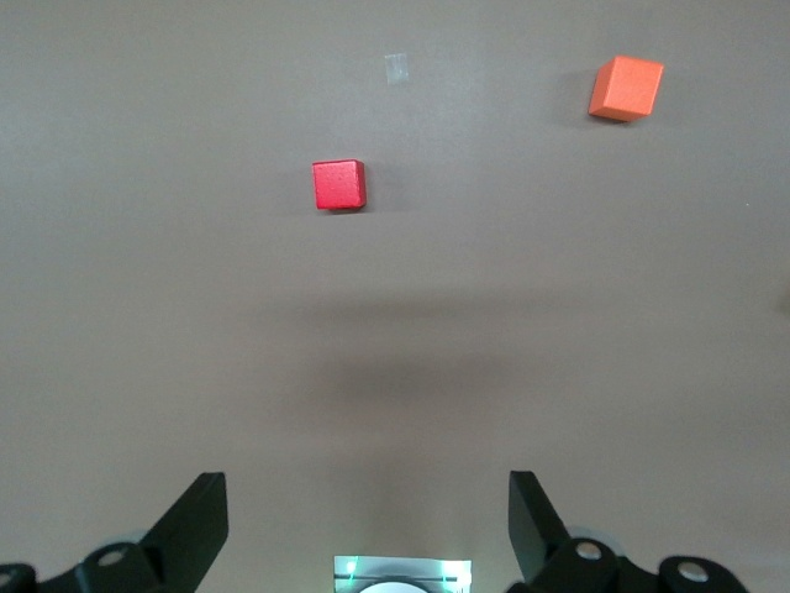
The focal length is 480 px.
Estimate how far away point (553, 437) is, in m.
0.62
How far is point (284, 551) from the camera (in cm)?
68.2
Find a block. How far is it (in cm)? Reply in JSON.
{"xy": [626, 83], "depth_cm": 48.2}
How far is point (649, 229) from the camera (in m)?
0.55
